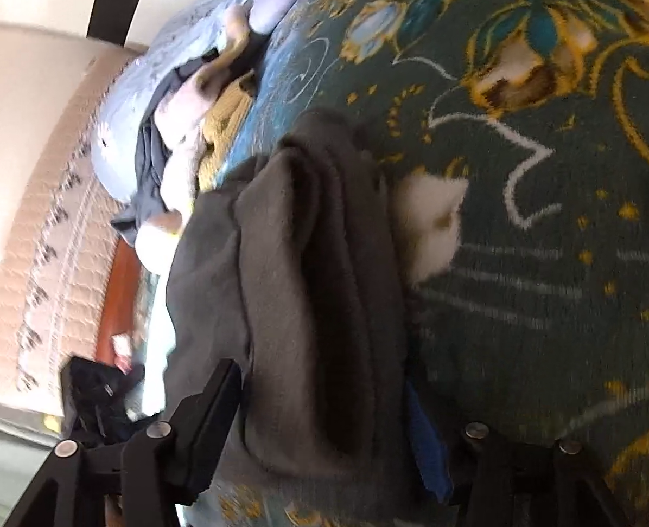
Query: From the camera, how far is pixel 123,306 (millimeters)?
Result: 1080 mm.
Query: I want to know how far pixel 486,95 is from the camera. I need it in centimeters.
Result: 10.9 cm.
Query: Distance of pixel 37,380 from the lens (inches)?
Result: 32.0 in.
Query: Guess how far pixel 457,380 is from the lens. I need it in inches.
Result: 3.8 in.
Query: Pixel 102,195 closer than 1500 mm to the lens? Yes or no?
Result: Yes.
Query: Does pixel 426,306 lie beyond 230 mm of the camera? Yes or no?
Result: No.
